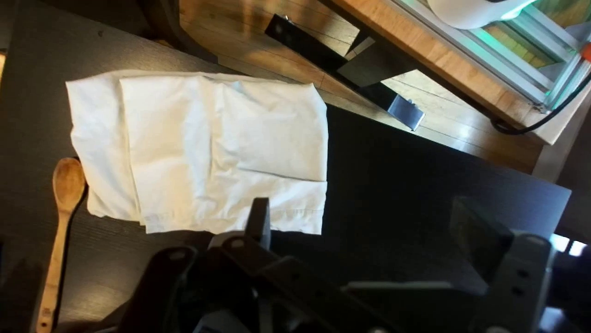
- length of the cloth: 14.7 in.
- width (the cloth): 9.6 in.
